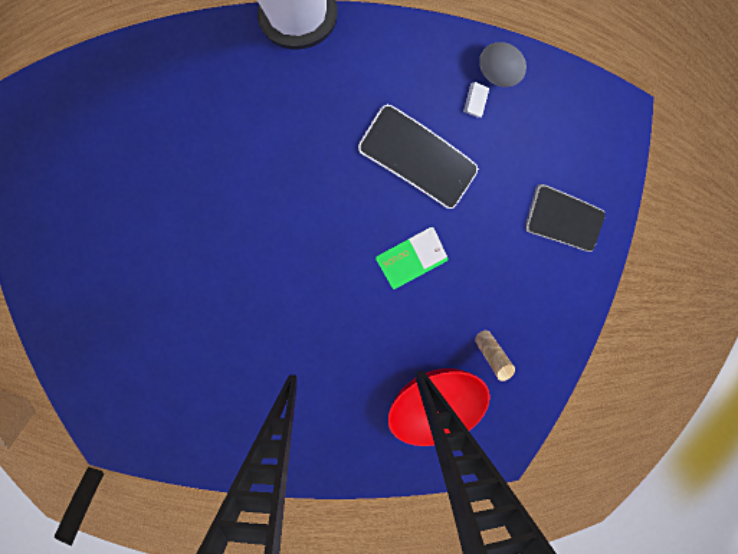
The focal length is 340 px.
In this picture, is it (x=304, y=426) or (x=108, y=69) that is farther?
(x=304, y=426)

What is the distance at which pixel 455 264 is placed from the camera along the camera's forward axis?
17.89 inches

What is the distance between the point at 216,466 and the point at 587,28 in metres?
2.13

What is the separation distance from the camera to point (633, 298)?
5.449ft

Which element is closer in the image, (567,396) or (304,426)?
(304,426)

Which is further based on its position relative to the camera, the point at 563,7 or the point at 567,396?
the point at 563,7

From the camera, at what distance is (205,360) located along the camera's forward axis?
0.47 m

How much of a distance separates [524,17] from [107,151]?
60.56 inches

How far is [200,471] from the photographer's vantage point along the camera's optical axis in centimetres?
58.9

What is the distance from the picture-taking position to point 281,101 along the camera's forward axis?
347 mm

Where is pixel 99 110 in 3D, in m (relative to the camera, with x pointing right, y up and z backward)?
(-0.346, 0.233, -0.305)

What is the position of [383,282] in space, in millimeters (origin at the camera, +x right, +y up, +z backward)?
(19, -8, -454)

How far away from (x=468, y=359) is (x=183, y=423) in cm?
53.4

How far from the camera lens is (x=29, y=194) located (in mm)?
322

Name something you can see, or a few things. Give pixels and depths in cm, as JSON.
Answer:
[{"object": "bowl", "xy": [456, 393], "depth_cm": 54.8}, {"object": "cylinder", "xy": [495, 356], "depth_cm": 44.8}, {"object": "card", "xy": [412, 258], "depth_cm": 44.3}, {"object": "block", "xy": [476, 100], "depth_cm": 35.8}, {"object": "ball", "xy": [502, 64], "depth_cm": 30.6}, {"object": "phone", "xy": [417, 156], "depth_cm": 38.4}]

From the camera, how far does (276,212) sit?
0.40m

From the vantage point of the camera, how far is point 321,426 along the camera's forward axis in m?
0.55

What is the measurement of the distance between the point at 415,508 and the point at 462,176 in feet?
9.06
